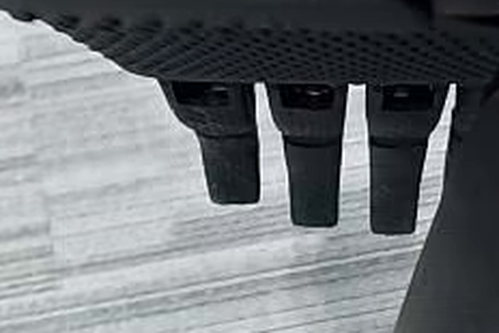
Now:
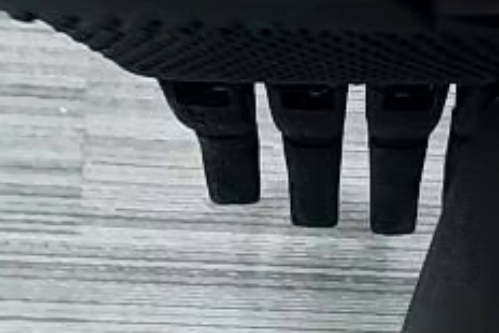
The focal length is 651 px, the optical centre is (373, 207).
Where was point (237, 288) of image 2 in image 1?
[216, 304]
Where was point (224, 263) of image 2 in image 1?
[200, 283]
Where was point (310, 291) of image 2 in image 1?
[285, 290]
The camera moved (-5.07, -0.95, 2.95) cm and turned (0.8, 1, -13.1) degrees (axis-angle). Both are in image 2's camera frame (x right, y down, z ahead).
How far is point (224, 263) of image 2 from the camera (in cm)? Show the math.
Same point in image 1: (200, 283)
Lens distortion: small
Corrected for the turn = (200, 283) rotated by (-0.8, -1, 13.1) degrees = (174, 250)
Parallax in x = 174 - 224 = -50 px
Pixels from centre = 174 - 373 = -199 px
Depth = (focal length * move right - pixels from centre * move ahead) / parallax = (651 * (-5.07) - (-199) * 2.95) / (-50) = (-3300.57 - (-587.05)) / (-50) = -2713.52 / (-50) = 54.3 cm
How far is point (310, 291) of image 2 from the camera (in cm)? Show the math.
Same point in image 1: (285, 290)
Lens distortion: small
Corrected for the turn = (285, 290) rotated by (-0.8, -1, 13.1) degrees = (256, 276)
Parallax in x = 256 - 310 = -54 px
Pixels from centre = 256 - 373 = -117 px
Depth = (focal length * move right - pixels from centre * move ahead) / parallax = (651 * (-5.07) - (-117) * 2.95) / (-54) = (-3300.57 - (-345.15)) / (-54) = -2955.42 / (-54) = 54.7 cm
